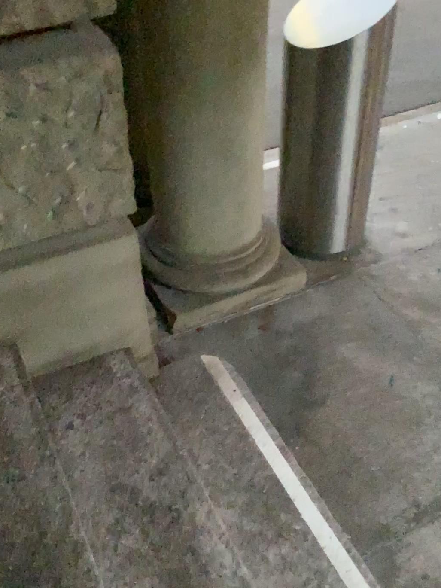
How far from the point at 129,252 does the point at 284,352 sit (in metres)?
0.84

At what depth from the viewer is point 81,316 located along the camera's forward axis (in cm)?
190

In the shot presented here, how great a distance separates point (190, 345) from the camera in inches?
96.8

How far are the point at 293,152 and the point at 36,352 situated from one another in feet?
4.01

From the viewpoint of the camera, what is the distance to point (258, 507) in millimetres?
1841

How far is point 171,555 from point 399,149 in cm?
261

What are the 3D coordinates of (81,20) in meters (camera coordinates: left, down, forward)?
(0.30, -0.59, 1.45)

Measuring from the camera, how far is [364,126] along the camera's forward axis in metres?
2.53

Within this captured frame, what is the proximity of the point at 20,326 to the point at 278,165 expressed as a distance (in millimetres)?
1236

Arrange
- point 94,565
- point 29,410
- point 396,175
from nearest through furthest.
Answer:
point 94,565 → point 29,410 → point 396,175

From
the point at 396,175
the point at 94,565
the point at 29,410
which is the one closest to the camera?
the point at 94,565

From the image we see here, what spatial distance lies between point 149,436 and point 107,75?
93 centimetres

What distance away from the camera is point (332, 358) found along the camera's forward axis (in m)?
2.45

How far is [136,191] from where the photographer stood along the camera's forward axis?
2415 mm

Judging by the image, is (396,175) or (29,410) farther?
(396,175)

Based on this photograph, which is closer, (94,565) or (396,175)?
(94,565)

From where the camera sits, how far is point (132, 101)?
7.65ft

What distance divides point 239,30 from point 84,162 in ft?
2.47

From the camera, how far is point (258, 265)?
2.60 metres

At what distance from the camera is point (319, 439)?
2193 mm

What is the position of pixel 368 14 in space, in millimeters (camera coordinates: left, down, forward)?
(-494, -936, 2262)

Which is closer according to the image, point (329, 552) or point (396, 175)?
point (329, 552)

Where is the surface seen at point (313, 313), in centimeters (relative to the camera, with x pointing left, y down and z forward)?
(-36, 8, 262)
